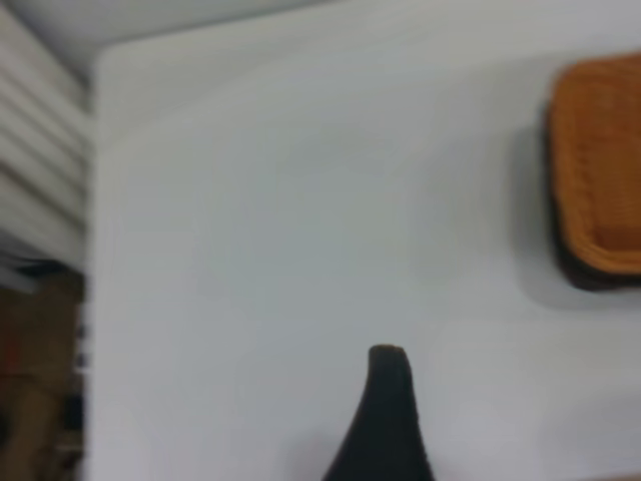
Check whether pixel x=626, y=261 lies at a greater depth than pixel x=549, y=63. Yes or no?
No.

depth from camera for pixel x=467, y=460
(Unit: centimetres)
57.5 centimeters.

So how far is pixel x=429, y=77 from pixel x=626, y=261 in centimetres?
31.3 centimeters.

